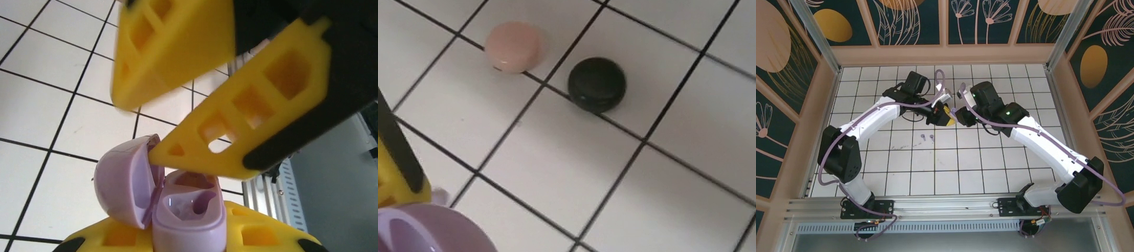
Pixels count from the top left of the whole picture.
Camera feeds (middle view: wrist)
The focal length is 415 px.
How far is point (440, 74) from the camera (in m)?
0.382
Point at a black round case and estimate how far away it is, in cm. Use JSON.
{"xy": [597, 84], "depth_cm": 34.0}
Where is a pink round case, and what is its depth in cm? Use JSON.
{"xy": [513, 47], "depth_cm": 36.1}
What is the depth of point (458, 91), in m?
0.374
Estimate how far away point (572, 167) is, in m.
0.341
